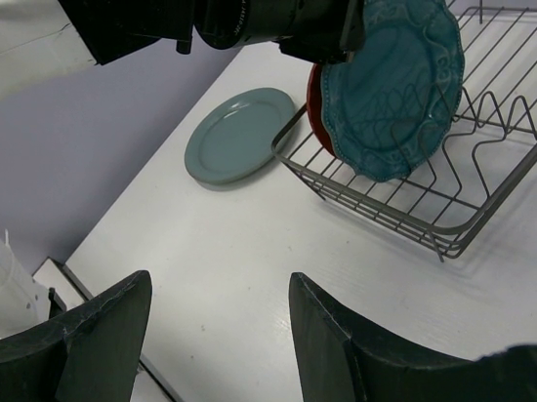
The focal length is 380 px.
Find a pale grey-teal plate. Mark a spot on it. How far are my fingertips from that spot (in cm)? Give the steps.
Where the fingertips would meet: pixel (218, 280), depth: about 14.9 cm
Pale grey-teal plate: pixel (229, 143), depth: about 69.1 cm
Forward = object depth - fingertip depth = 69.1 - 14.9 = 54.2 cm
Right of the fingertips: about 0.0 cm
Down from the fingertips: about -17.7 cm
Distance = sqrt(forward^2 + right^2 + down^2) = sqrt(54.2^2 + 0.0^2 + (-17.7)^2) = 57.0 cm
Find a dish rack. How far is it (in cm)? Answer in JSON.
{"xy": [440, 205], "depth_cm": 43.9}
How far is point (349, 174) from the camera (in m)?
0.530
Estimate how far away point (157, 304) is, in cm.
58.7
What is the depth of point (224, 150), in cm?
68.9
